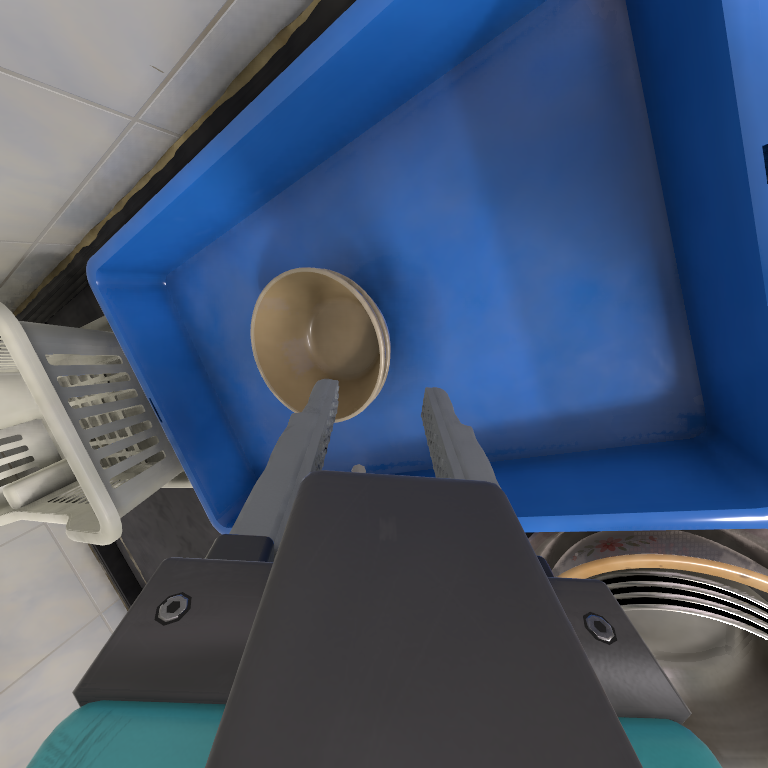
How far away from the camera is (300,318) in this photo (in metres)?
0.268

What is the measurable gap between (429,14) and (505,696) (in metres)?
0.255

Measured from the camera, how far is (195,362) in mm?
375

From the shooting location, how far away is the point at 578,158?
193mm

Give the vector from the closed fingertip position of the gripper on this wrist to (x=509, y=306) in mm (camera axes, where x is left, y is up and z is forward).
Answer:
(-91, 63, 64)

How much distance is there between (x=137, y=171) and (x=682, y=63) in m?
0.378

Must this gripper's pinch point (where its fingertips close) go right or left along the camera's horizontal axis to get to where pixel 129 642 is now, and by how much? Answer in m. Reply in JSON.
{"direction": "left", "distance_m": 0.034}

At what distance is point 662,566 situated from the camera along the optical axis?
0.175 meters

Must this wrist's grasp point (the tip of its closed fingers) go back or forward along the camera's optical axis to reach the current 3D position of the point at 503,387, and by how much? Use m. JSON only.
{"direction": "forward", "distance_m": 0.083}

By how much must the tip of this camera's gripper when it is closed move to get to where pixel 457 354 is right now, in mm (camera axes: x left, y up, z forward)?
(-60, 31, 90)

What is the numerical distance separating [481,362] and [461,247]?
0.086 m

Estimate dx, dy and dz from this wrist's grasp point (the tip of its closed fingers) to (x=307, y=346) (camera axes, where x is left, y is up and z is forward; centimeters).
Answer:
(6.4, 4.0, 11.3)

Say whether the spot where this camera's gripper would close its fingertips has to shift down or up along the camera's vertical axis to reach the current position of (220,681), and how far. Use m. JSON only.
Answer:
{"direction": "down", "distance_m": 0.031}

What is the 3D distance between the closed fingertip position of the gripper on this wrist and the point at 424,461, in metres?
0.153

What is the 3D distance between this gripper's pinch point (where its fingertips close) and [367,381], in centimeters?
9.0

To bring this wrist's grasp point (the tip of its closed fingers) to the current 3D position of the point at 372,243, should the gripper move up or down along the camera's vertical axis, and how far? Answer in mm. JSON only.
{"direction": "up", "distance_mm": 119}

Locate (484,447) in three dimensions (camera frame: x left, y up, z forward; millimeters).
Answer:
(-84, -53, 273)

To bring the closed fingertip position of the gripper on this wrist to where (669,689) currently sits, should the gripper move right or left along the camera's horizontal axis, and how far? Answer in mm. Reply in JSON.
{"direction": "right", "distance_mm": 42}

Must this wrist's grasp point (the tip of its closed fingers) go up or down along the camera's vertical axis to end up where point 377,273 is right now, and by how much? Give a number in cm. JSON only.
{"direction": "up", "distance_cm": 9.7}

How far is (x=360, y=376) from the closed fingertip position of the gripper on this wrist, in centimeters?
10.6
